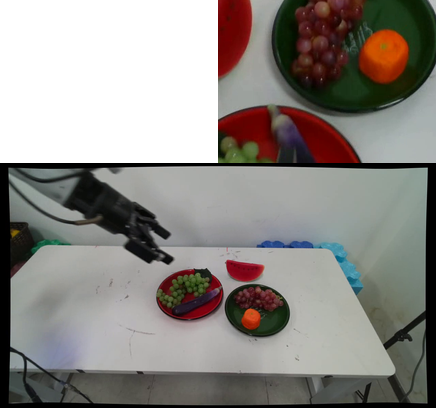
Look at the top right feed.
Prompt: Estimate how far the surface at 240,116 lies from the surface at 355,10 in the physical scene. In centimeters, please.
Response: 21.1

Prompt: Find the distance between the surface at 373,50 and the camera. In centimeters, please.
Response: 51.6

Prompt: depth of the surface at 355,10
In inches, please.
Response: 22.2

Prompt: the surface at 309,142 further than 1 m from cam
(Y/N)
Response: N

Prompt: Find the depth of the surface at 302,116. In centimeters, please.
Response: 49.5

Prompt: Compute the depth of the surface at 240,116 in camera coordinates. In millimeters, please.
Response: 500

